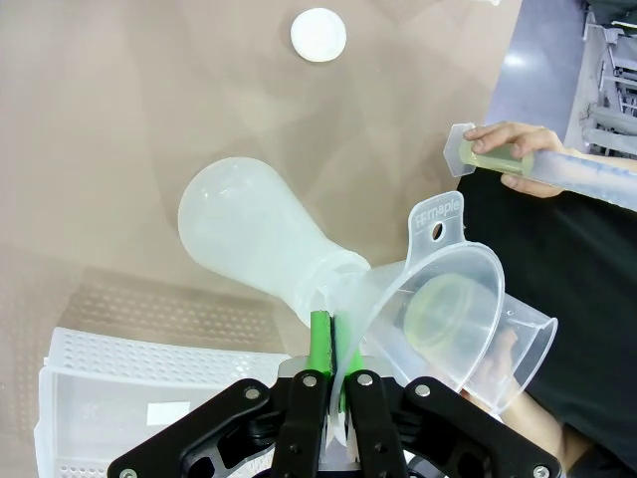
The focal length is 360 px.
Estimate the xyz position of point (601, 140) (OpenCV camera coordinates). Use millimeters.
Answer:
(2566, -950, 2487)

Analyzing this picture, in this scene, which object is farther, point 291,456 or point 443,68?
point 443,68

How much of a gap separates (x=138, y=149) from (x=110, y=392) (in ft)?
0.787

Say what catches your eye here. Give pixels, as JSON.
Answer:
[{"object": "flask", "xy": [259, 239]}]

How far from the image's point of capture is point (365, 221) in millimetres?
416

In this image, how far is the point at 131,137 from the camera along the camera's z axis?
24.7 centimetres

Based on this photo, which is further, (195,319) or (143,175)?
(195,319)

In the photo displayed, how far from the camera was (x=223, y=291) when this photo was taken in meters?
0.342

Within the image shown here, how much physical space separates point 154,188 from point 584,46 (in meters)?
3.866

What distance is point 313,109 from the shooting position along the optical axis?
0.328 m

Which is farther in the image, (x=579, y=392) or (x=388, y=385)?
(x=579, y=392)

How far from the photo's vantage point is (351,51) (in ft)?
1.072

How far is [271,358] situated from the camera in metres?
0.393

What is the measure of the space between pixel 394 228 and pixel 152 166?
29.5 cm

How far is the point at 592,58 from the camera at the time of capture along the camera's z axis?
247.4cm

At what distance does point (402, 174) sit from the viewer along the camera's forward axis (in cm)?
42.5

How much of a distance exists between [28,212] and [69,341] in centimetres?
11.1

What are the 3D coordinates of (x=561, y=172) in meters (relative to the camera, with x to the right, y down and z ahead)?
(0.251, -0.075, 0.313)
